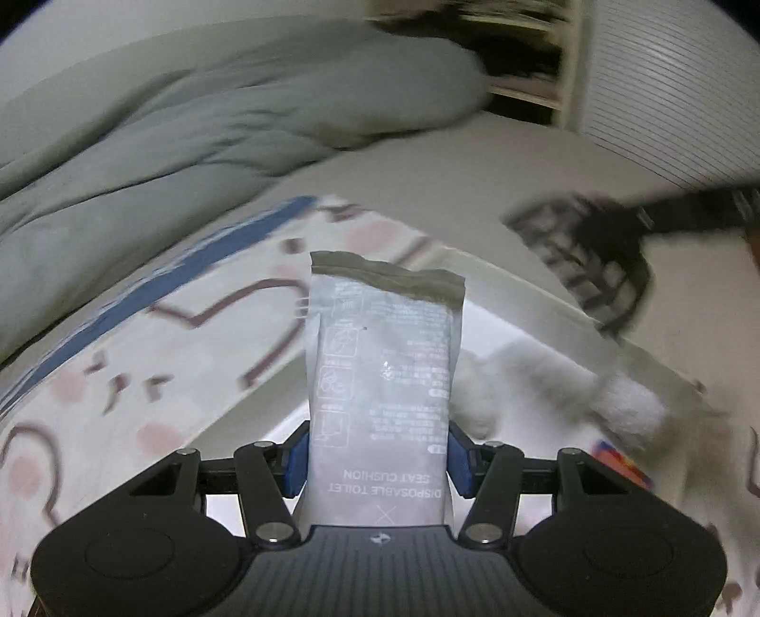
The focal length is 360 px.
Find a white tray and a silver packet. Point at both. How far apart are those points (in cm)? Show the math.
White tray: at (517, 304), depth ≈ 31.2 cm
Silver packet: at (382, 380), depth ≈ 13.6 cm
Difference in the image plane ≈ 13.8 cm
Depth difference = 31.2 − 13.6 = 17.6 cm
Distance = √(difference in the image plane² + depth difference²) = √(13.8² + 17.6²) = 22.4 cm
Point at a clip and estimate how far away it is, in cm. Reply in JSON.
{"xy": [584, 257], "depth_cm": 14.4}
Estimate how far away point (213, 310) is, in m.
0.33
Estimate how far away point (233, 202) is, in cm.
51.7
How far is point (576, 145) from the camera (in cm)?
77.8
